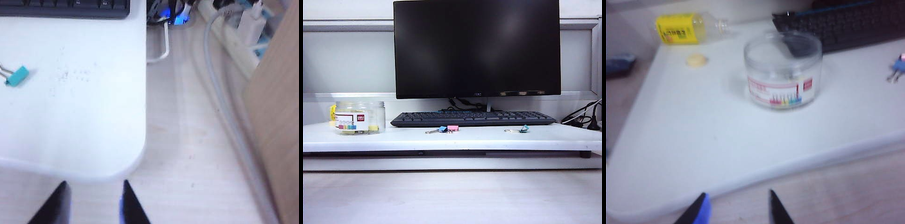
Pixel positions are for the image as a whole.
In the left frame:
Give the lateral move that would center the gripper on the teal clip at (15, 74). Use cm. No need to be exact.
12 cm to the left
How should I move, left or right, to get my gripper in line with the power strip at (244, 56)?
right
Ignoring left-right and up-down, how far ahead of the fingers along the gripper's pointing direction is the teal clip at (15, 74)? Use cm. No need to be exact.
22 cm
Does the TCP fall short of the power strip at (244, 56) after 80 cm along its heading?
no
